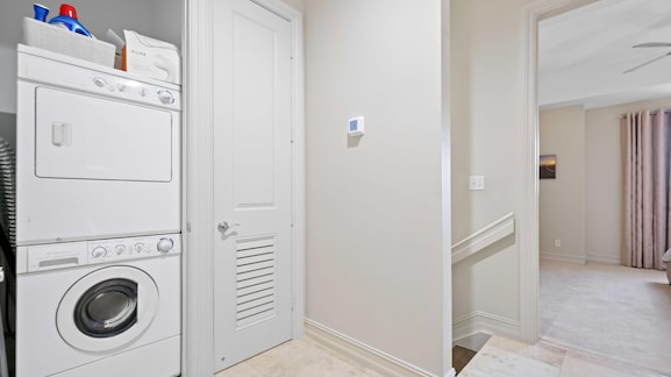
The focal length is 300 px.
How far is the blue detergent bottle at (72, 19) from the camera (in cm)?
156.2
